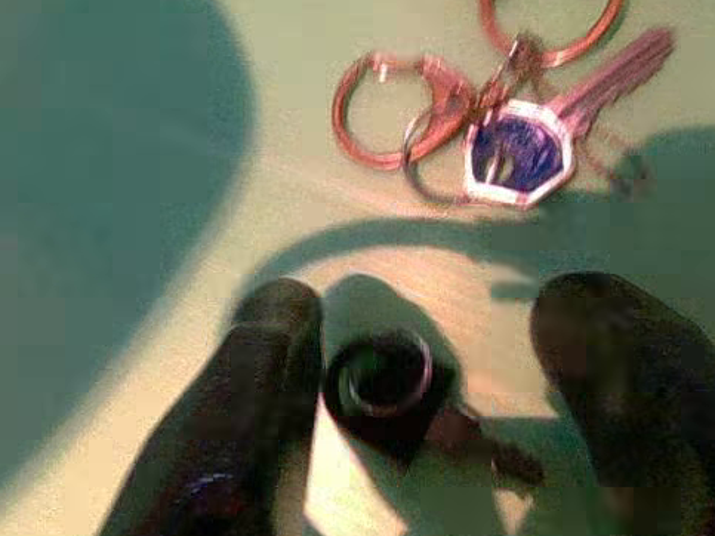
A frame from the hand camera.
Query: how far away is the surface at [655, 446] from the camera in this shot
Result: around 68 mm
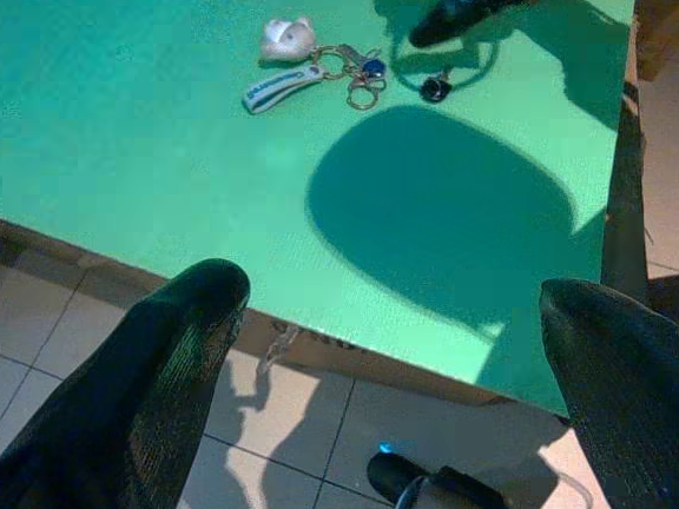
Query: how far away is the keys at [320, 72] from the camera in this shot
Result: around 356 mm
